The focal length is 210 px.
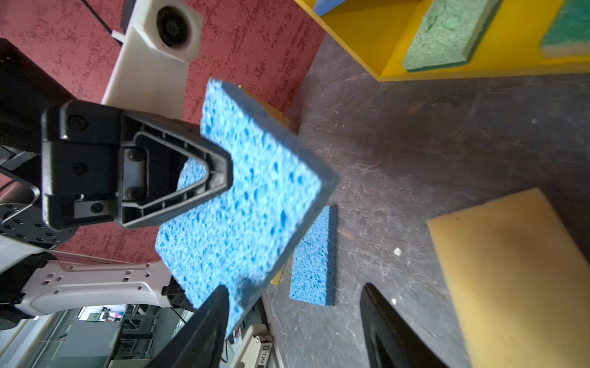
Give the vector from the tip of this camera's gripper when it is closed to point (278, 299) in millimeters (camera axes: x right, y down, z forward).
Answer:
(-20, 139, 250)

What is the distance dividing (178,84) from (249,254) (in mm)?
127

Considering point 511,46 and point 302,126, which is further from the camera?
point 302,126

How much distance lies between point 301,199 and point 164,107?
132mm

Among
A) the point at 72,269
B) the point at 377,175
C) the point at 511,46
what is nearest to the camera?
the point at 511,46

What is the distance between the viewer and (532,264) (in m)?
0.12

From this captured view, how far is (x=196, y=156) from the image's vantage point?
10.4 centimetres

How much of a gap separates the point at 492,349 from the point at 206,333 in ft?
0.55

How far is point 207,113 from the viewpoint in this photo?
10.0 centimetres

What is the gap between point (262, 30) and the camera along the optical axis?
22.29 inches

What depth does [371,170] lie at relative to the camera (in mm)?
277

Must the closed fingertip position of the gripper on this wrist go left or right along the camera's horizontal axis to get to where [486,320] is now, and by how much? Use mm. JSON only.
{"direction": "right", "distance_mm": 126}

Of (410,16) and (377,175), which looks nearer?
(377,175)

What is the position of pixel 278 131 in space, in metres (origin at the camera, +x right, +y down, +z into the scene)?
(-0.005, -0.017, 0.081)

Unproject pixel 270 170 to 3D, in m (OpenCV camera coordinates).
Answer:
(-0.008, -0.003, 0.078)

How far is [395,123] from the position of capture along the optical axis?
270 mm

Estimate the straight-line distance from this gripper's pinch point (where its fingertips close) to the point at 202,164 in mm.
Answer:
71

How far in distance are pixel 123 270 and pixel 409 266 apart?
414mm

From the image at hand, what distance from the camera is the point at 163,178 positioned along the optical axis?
127 millimetres

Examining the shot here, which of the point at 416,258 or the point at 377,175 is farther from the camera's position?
the point at 377,175

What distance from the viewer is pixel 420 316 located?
0.584 feet

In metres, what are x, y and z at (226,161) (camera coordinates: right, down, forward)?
(-0.029, -0.007, 0.093)

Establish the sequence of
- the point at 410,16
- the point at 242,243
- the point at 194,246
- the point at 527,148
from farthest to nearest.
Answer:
the point at 410,16 → the point at 527,148 → the point at 194,246 → the point at 242,243

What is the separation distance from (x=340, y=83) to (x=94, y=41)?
54.4 cm

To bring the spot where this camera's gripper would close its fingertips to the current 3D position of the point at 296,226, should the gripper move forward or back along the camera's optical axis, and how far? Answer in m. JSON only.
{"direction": "back", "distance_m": 0.020}

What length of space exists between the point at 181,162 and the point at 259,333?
1.017 feet

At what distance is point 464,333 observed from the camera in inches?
5.46
